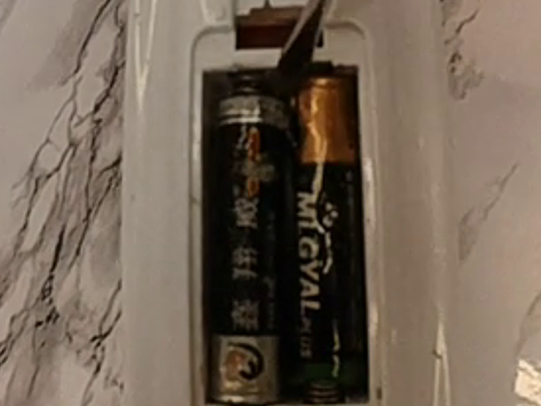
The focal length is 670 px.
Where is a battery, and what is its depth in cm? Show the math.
Position in the image: (329, 345)
Edges: (328, 75), (328, 403)
Apparent size = 403 - 75 = 328 px
Actual size: about 4.4 cm
Distance from the camera = focal length * actual size / apparent size = 670 * 4.4 / 328 = 9.0 cm
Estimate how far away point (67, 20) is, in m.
0.222
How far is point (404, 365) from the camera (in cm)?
8.1
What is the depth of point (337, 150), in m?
0.090
